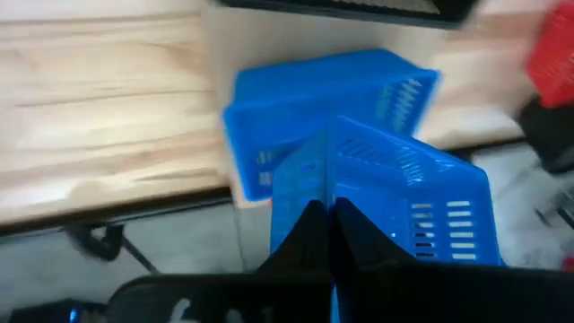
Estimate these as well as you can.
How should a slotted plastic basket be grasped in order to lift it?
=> Grip it firmly by the rim.
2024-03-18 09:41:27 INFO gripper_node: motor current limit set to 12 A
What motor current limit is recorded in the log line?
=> 12 A
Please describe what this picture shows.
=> A dark gripper is positioned at a blue plastic basket with slotted sides, with another blue basket on a light wooden surface behind it and a pale floor below.
Tell me the distance between the camera and point [490, 40].
=> 31.8 cm
Checking: how far is the blue basket at pixel [305, 94] from my camera right now?
=> 19.3 cm
